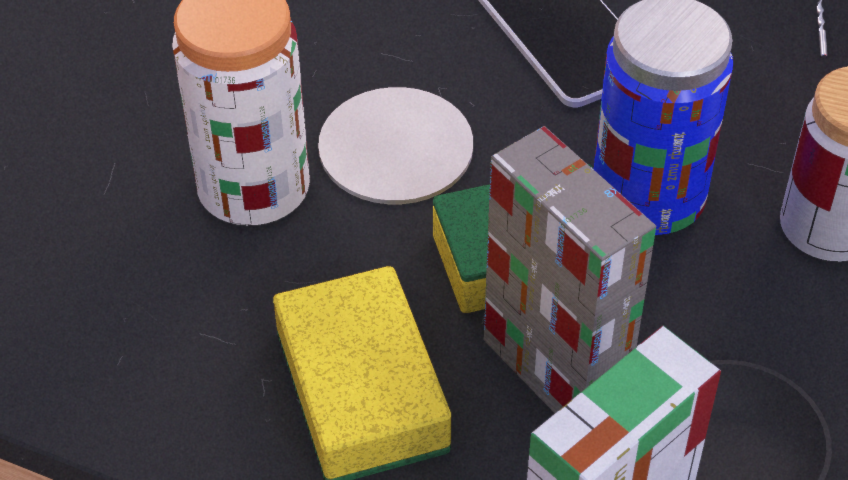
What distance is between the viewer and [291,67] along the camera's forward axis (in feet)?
3.11

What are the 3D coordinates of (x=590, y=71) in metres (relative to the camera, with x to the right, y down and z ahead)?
(0.114, -0.115, 1.107)

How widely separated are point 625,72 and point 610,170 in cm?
8.2

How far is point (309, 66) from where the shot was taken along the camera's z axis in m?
1.12

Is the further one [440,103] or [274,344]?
[440,103]

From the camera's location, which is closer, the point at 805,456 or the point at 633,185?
the point at 805,456

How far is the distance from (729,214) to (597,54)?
0.16 metres

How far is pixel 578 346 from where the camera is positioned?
869 mm

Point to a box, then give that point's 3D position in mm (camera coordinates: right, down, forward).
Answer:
(561, 268), at (72, 15, 841)

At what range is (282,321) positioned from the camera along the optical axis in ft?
3.07

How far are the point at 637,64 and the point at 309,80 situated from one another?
0.28 metres

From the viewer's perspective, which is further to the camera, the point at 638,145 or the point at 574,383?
the point at 638,145

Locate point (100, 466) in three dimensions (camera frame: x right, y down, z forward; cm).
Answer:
(-18.3, 12.8, 91.7)

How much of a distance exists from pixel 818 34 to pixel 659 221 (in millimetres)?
231

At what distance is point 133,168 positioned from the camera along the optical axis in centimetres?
106.2

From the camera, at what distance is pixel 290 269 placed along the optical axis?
1.01m

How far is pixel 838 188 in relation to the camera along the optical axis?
95.3 cm

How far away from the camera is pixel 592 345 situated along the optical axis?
857mm
